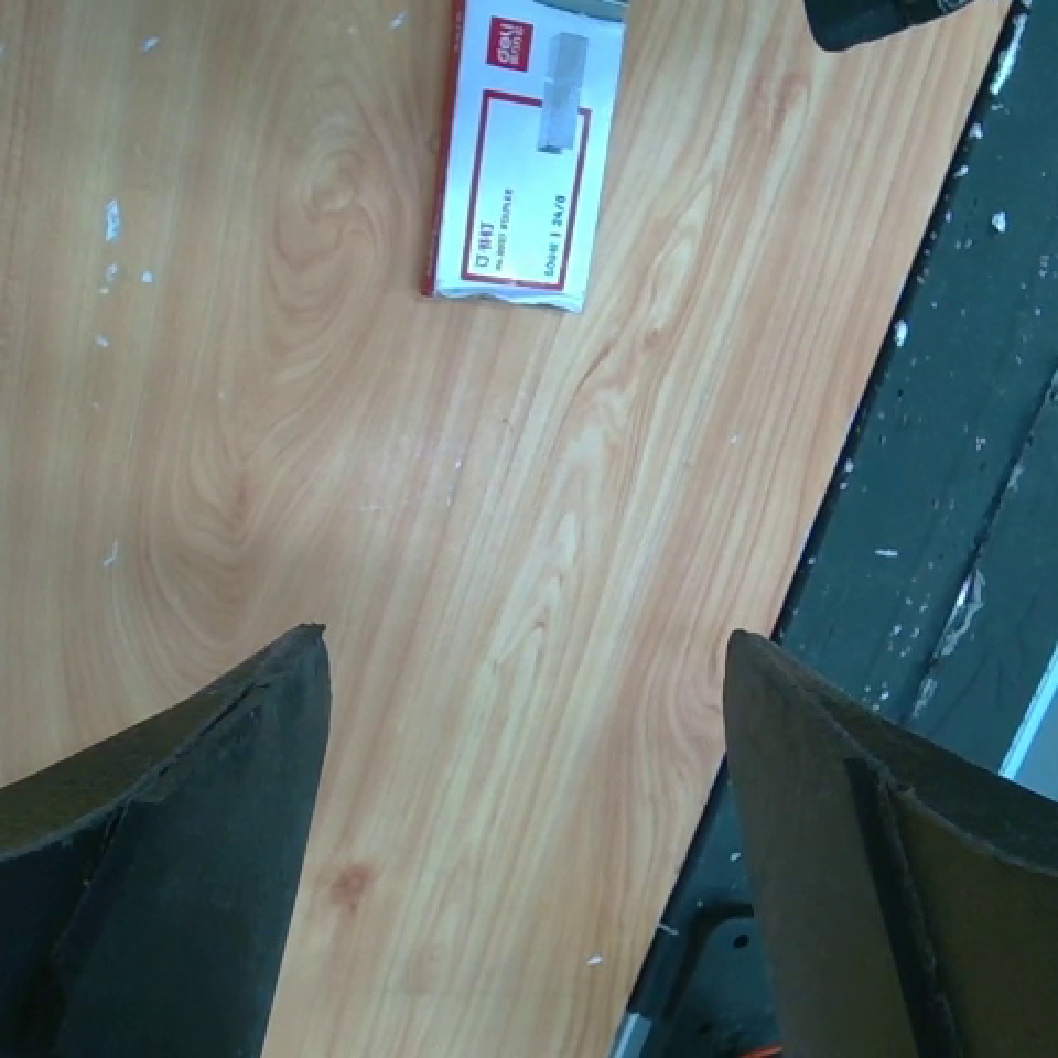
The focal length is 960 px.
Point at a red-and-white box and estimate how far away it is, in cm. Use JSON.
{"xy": [532, 49], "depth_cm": 21.6}
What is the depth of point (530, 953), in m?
0.325
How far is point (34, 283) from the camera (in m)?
0.210
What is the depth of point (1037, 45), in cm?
26.7
